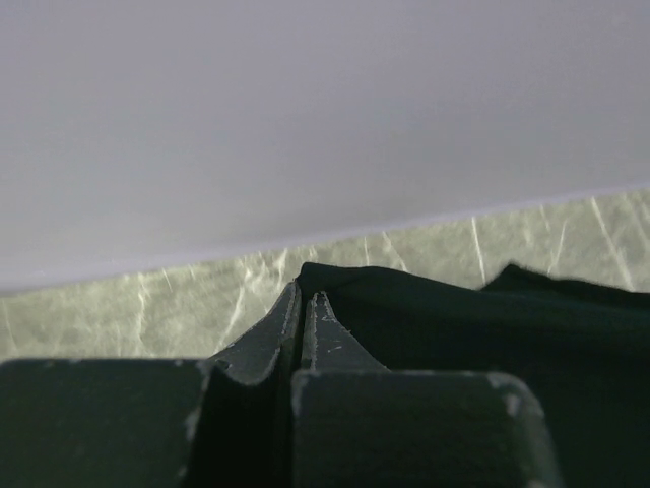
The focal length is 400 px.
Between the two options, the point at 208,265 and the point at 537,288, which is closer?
the point at 208,265

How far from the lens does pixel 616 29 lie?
23.0 centimetres

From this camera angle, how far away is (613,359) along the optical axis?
0.302 metres

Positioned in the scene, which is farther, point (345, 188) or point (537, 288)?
point (537, 288)

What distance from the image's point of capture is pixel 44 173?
0.202 meters

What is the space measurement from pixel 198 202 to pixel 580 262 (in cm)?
33.8

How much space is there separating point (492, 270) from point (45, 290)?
0.341 meters

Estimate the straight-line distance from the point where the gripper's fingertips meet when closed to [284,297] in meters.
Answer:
0.022

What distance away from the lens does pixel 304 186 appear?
0.272 meters

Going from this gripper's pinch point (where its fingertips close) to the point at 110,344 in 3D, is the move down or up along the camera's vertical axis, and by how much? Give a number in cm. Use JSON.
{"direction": "down", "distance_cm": 4.6}

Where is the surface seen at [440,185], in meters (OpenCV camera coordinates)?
(0.094, -0.049, 0.320)

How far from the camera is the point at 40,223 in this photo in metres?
0.230

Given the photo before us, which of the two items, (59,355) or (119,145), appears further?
(59,355)

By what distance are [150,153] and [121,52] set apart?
58mm

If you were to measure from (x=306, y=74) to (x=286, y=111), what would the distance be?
2.4 cm

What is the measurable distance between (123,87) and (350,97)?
0.113m

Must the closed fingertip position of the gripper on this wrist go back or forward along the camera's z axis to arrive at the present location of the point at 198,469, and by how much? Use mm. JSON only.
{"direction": "back", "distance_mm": 113}

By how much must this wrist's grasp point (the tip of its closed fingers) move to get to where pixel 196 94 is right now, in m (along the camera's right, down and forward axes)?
(-0.055, -0.090, 0.039)

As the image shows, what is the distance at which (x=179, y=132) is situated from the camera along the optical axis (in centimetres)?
20.5

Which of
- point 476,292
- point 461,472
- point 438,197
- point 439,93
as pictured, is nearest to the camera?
point 461,472

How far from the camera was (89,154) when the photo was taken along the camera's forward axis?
0.656 feet

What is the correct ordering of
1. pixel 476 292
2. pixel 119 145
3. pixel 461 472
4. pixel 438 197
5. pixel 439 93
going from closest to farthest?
pixel 461 472 < pixel 119 145 < pixel 439 93 < pixel 476 292 < pixel 438 197

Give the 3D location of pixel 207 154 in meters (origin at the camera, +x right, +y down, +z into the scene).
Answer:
(-0.065, -0.052, 0.223)

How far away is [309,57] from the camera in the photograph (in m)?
0.189

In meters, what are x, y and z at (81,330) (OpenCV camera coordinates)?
(-0.157, 0.055, 0.256)

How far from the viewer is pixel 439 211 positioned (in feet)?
1.162

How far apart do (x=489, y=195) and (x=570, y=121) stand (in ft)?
0.283
